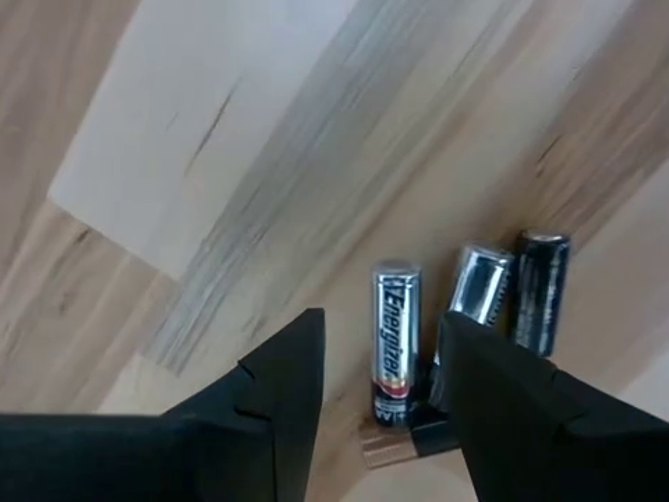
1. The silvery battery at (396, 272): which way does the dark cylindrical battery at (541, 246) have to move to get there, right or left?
left
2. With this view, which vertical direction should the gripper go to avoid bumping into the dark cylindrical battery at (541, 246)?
down
